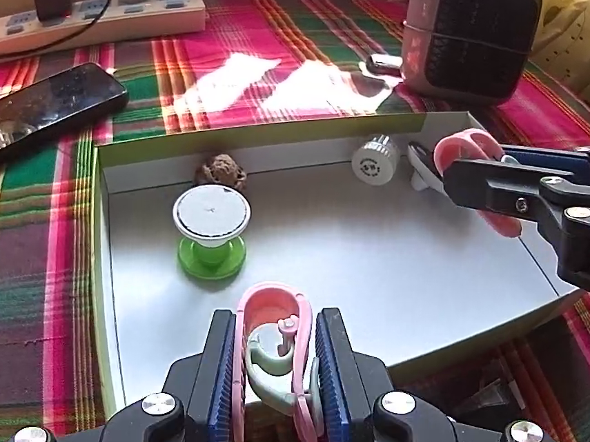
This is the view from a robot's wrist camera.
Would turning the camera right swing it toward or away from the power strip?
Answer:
away from
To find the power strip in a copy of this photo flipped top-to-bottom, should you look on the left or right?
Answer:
left
